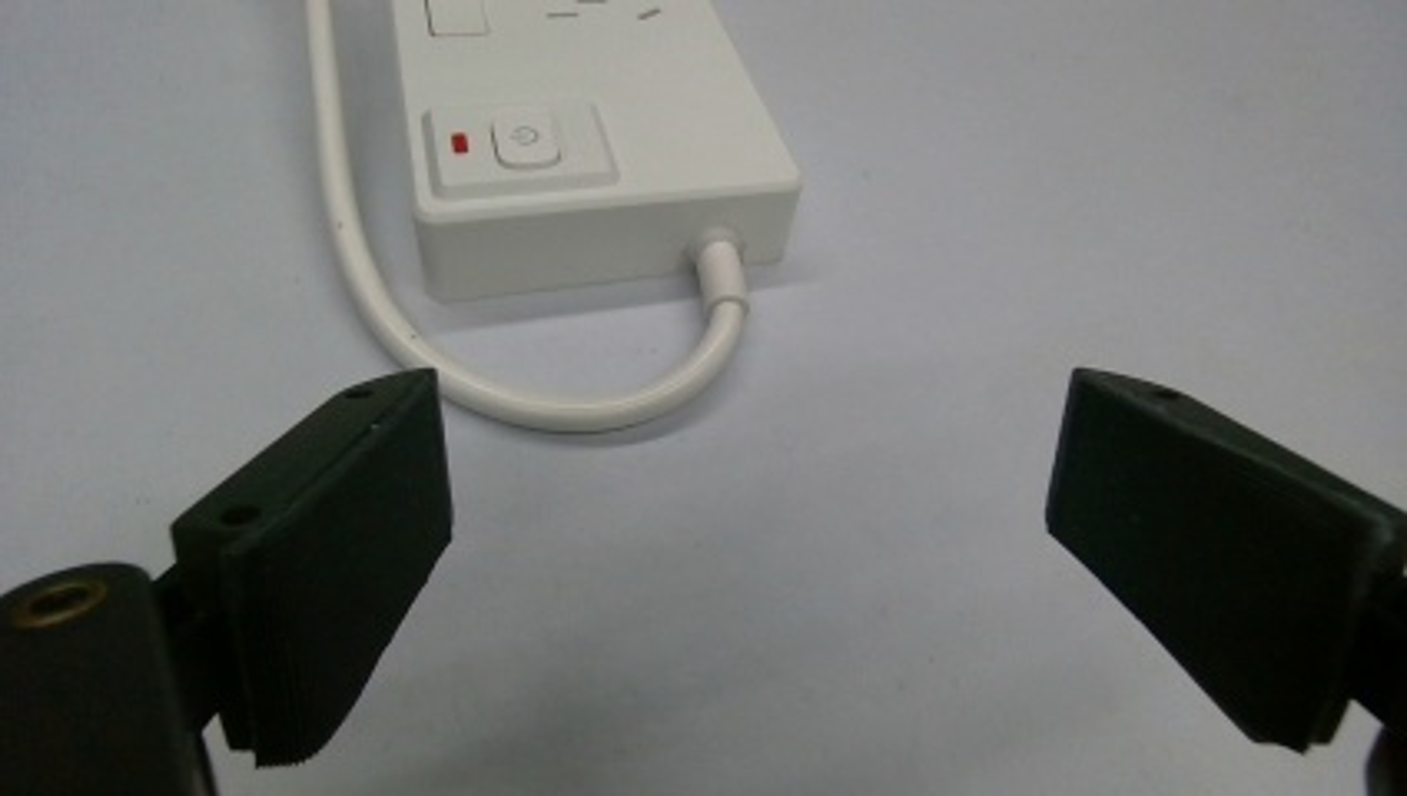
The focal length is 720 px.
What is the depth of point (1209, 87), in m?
0.263
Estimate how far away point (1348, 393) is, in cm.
18.7
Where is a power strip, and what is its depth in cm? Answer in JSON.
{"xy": [598, 150], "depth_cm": 15.7}
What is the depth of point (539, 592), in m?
0.129
